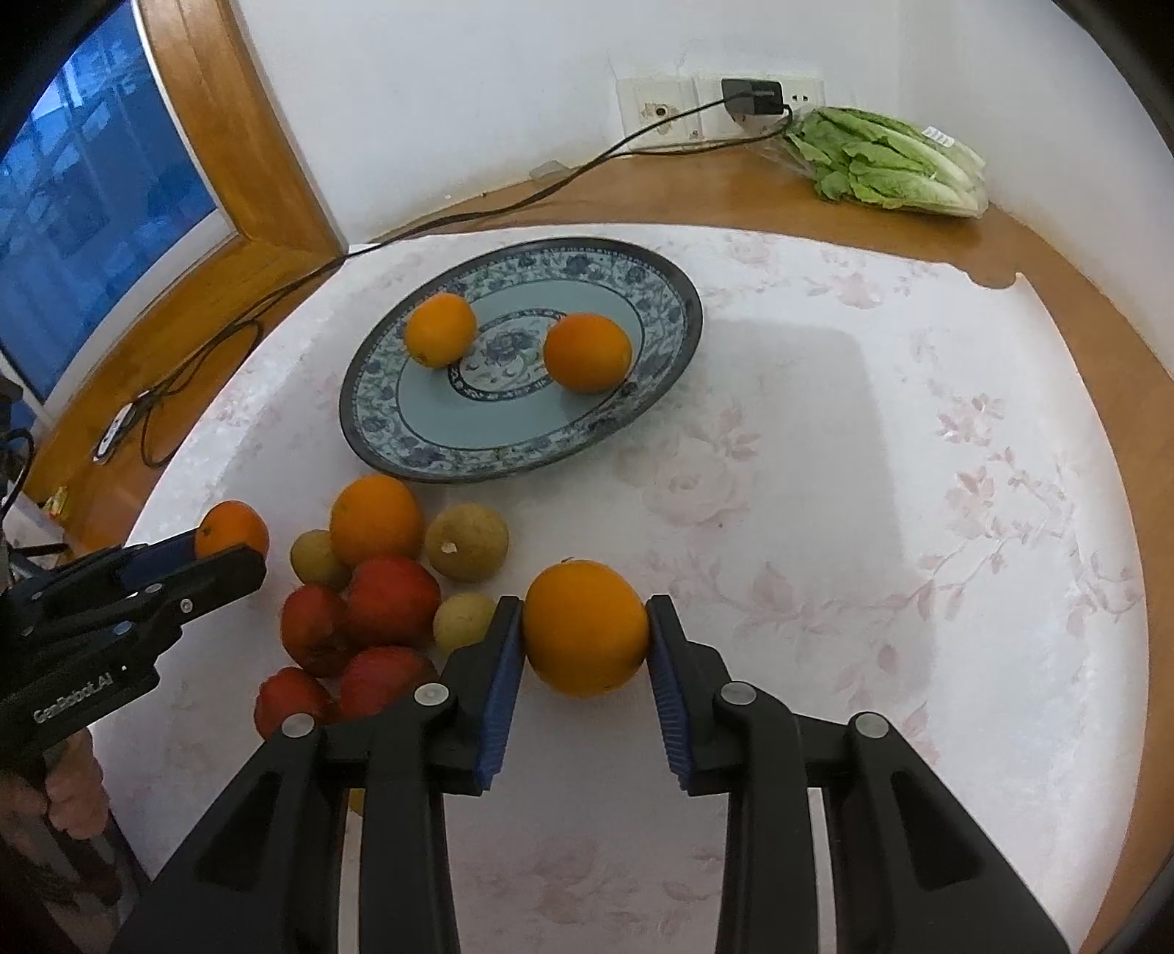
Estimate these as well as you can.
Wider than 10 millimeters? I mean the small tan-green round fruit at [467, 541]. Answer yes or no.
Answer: Yes
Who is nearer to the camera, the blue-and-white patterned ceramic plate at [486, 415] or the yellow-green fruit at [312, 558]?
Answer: The yellow-green fruit
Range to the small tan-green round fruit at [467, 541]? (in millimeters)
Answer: 135 millimeters
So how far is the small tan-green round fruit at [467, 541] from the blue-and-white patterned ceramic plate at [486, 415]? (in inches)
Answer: 2.8 inches
